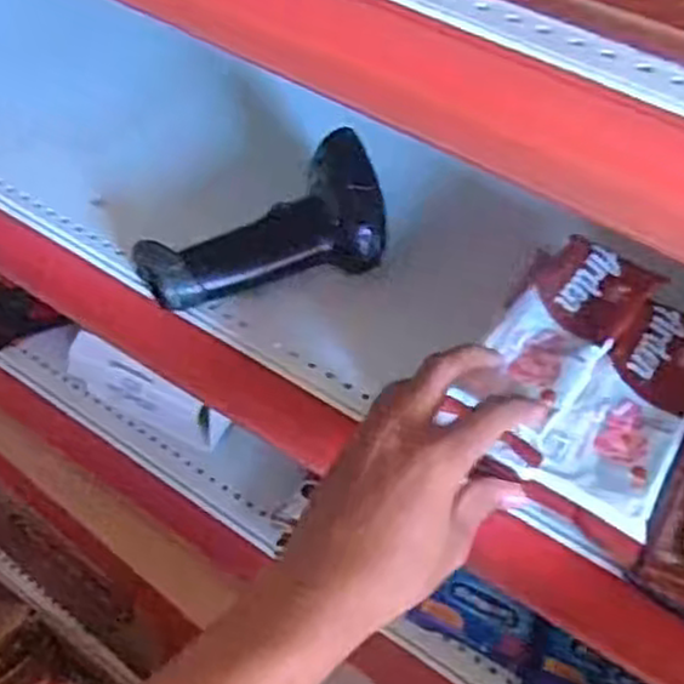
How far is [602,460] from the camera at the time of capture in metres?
0.460

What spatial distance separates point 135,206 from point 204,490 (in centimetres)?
24.0

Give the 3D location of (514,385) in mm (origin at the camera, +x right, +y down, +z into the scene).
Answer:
(90, 22, 468)

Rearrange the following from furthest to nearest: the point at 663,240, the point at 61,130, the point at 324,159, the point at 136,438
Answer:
the point at 136,438, the point at 61,130, the point at 324,159, the point at 663,240

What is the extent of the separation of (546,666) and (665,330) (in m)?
0.249

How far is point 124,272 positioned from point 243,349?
0.095m

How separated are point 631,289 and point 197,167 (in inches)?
12.03

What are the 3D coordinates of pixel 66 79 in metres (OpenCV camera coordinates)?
(-0.222, -0.211, 0.687)

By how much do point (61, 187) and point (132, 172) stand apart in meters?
0.051

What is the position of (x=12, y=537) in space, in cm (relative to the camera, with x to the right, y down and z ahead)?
(-33.7, 20.0, 89.2)

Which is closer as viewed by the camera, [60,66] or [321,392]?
[321,392]

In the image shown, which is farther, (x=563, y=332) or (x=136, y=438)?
(x=136, y=438)

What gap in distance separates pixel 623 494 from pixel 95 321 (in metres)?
0.336

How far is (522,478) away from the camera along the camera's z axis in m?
0.454

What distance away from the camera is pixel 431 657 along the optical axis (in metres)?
0.632

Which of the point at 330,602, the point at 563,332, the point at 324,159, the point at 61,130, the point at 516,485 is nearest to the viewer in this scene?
the point at 330,602

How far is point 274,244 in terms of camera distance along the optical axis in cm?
53.9

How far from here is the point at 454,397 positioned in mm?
442

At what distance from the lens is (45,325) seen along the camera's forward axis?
75.5 cm

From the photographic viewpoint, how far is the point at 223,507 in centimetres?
70.0

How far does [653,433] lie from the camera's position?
18.55 inches

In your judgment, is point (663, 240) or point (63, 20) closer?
point (663, 240)

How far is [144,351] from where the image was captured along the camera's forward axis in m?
0.549
